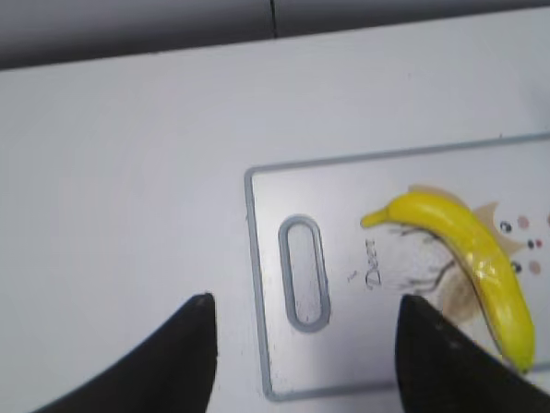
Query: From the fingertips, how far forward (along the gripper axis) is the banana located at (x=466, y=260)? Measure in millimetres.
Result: Looks like 254 mm.
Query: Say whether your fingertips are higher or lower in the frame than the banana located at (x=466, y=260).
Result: The fingertips are lower in the frame.
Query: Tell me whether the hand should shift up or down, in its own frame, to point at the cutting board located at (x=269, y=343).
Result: It's down.
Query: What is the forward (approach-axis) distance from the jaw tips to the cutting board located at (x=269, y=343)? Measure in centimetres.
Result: Estimated 24.8 cm.
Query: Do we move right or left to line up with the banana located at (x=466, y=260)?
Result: Looks like right.
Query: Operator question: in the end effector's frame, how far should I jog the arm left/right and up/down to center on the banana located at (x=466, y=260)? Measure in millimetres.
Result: Go 143 mm to the right and 107 mm down.
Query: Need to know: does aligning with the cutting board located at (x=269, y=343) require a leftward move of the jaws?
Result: Yes
